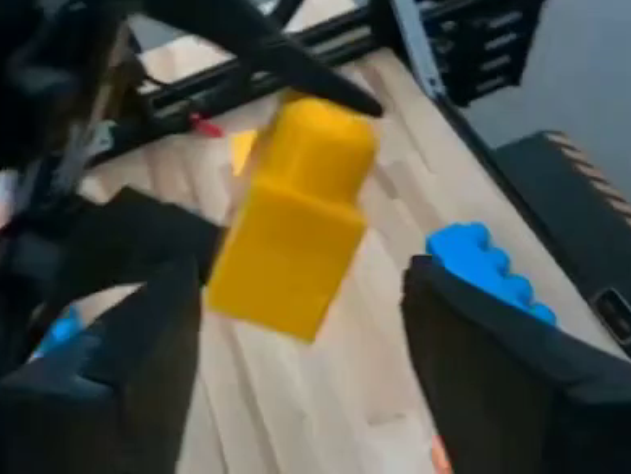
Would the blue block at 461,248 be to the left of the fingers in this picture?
no
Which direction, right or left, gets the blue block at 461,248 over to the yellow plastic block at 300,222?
left
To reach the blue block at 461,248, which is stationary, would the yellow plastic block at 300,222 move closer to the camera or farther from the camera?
farther
